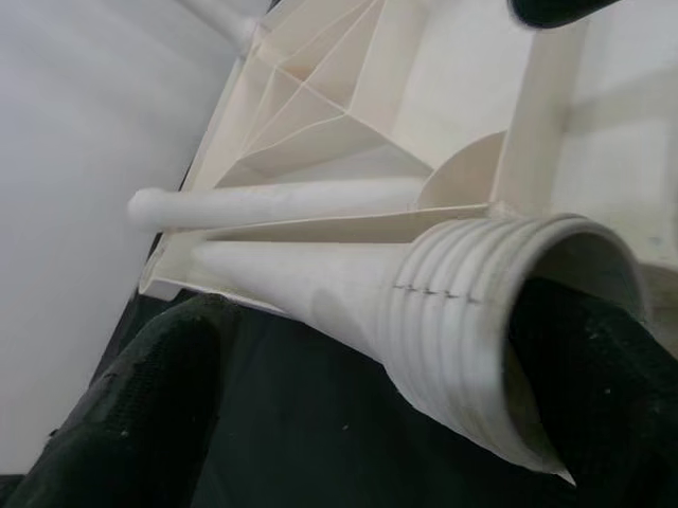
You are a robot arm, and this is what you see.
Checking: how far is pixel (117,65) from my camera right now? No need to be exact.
64 centimetres

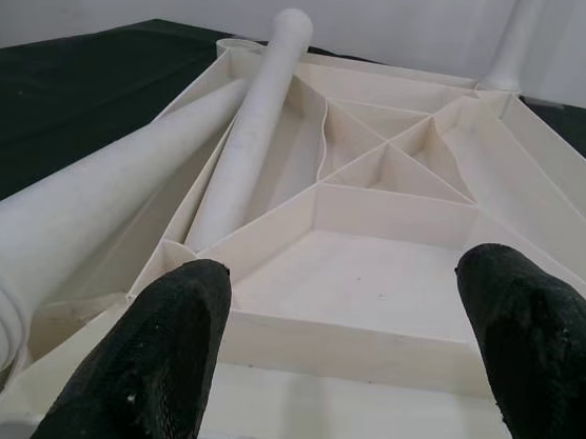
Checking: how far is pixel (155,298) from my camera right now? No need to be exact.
8 centimetres

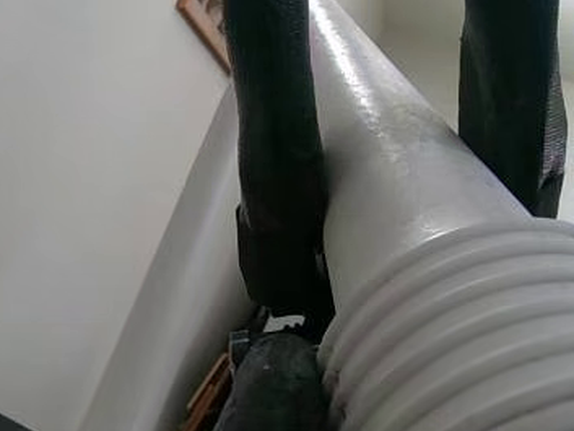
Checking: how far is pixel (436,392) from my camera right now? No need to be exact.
6 centimetres

